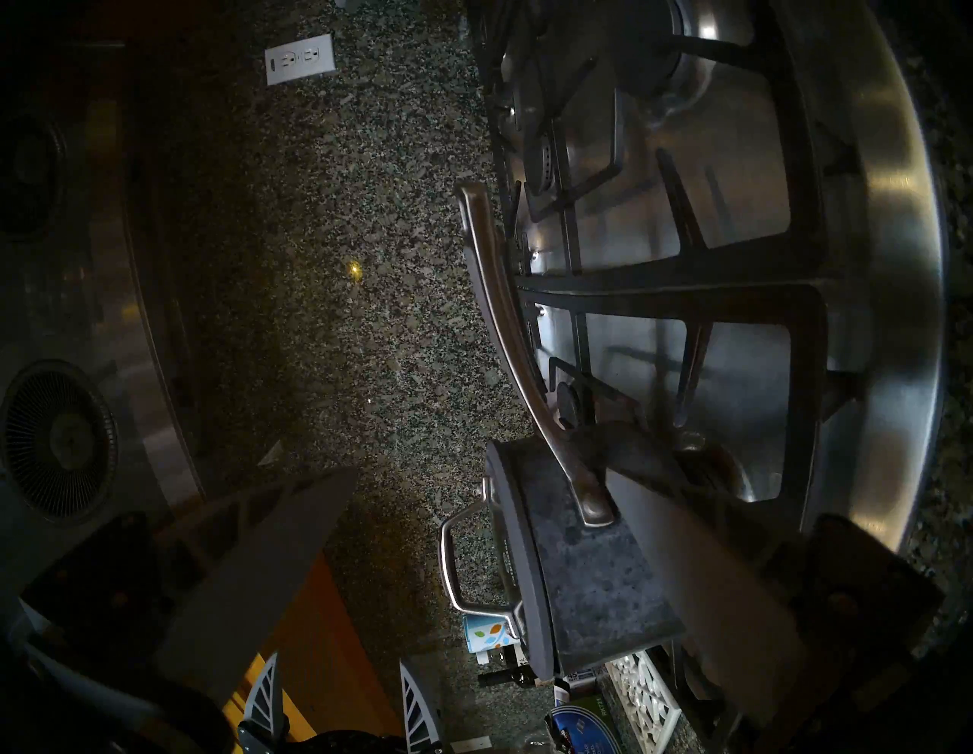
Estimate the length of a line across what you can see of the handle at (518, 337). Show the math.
Physical span ≈ 16.4 cm
Endpoints: (458, 184), (593, 526)
Span in pixels = √((593 − 458)² + (526 − 184)²) = 368 px
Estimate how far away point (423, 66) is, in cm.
52.3
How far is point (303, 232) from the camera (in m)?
0.557
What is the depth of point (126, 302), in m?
0.481
